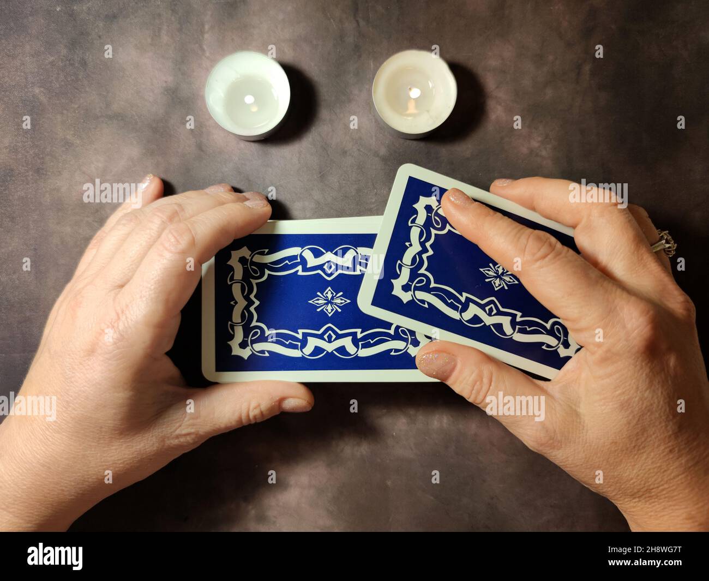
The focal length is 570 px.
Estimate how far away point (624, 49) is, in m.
0.26
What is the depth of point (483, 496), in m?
0.26
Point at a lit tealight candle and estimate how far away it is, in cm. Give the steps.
Location: (248, 94)
Edges: (229, 54), (267, 136)
Apparent size = sqrt((267 - 229)**2 + (136 - 54)**2) = 90 px
True size ~ 4.0 cm
Distance = focal length * true size / apparent size = 570 * 4.0 / 90 = 25.3 cm
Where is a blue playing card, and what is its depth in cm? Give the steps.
Location: (300, 310)
Edges: (205, 280), (428, 340)
Apparent size = sqrt((428 - 205)**2 + (340 - 280)**2) = 231 px
True size ~ 9.5 cm
Distance = focal length * true size / apparent size = 570 * 9.5 / 231 = 23.4 cm
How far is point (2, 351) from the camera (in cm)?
26.6
